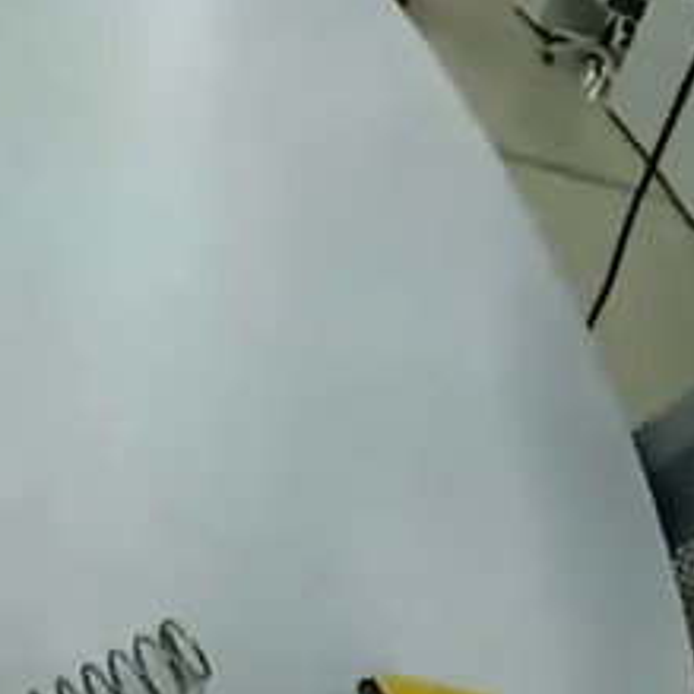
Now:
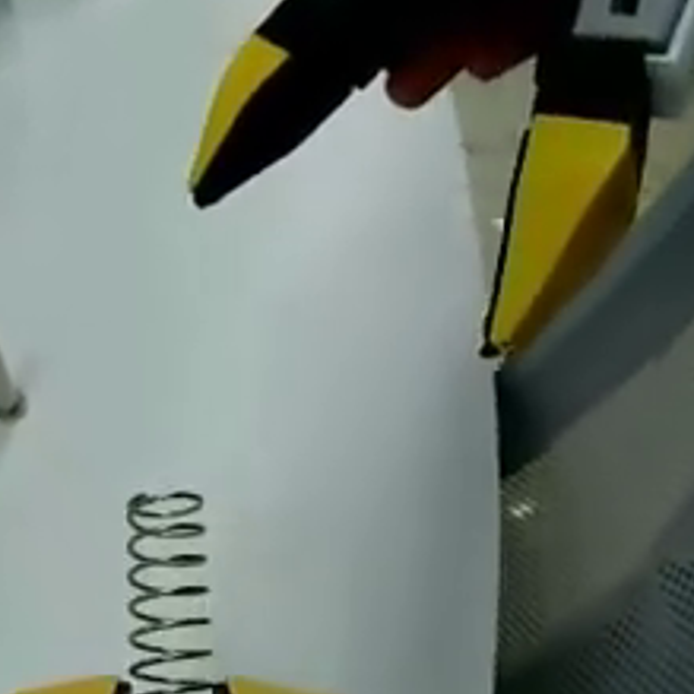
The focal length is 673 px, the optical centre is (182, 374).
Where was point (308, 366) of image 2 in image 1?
[418, 489]
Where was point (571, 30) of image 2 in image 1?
moved
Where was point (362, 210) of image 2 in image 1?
[398, 215]
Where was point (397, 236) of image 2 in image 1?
[458, 256]
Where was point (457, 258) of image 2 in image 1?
[538, 290]
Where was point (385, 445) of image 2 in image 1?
[553, 610]
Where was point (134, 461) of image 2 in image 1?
out of view
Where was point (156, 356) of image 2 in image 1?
[163, 497]
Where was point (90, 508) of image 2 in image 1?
out of view
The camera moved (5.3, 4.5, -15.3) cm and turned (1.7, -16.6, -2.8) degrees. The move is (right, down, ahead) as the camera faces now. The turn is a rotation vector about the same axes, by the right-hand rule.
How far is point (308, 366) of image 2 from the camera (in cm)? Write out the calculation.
Match in image 1: (418, 489)
Lens distortion: too large to triangulate
Estimated depth ≈ 30.2 cm
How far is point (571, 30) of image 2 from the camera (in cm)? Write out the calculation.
Match in image 1: it moved, so can't triangulate
Estimated depth ≈ 10.9 cm
